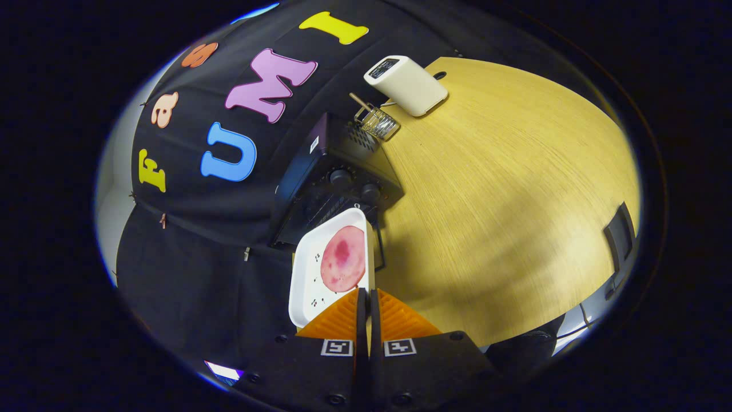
How far off is pixel (482, 99) from whoever took this picture?
A. 5.0 in B. 10.8 in
-> B
Which one is deeper in the image, pixel (405, 240) or pixel (225, 166)?
A. pixel (225, 166) B. pixel (405, 240)
-> A
Estimate the camera's range to pixel (331, 193).
A. 6.8 in B. 13.0 in C. 24.8 in
-> B
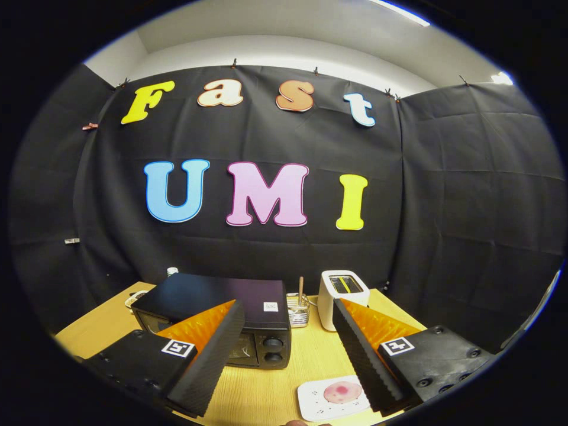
How far off is pixel (258, 270) from whoever took this picture?
A. 32.7 in B. 60.2 in
-> A
Which one is deeper in the image, pixel (244, 216) or pixel (398, 280)?
A. pixel (398, 280) B. pixel (244, 216)
-> A
Estimate the camera's range to pixel (228, 160).
A. 31.9 in B. 18.2 in
-> A
